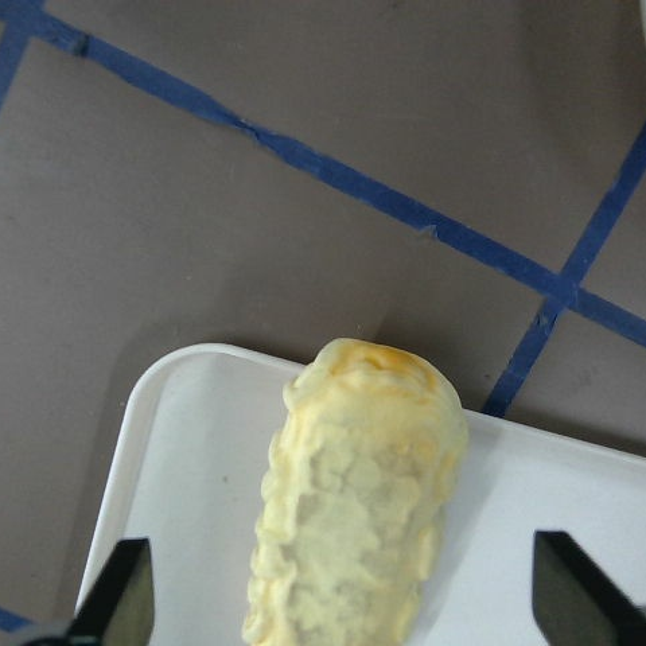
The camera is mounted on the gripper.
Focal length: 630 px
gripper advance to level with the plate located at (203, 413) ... 9.8 cm.
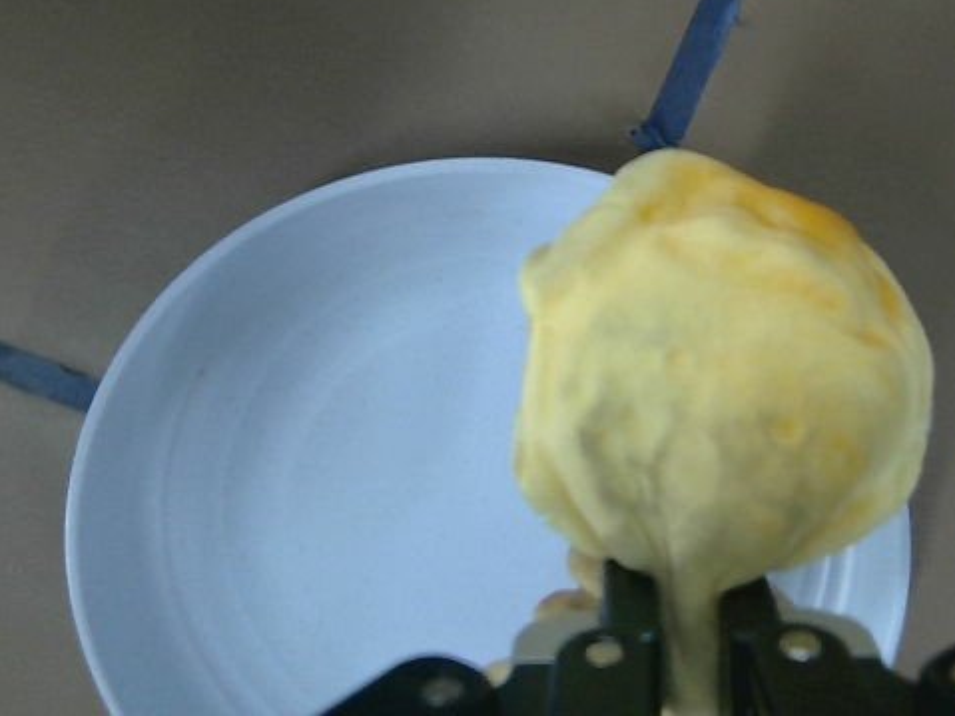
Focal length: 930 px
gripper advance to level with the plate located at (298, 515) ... 8.6 cm.
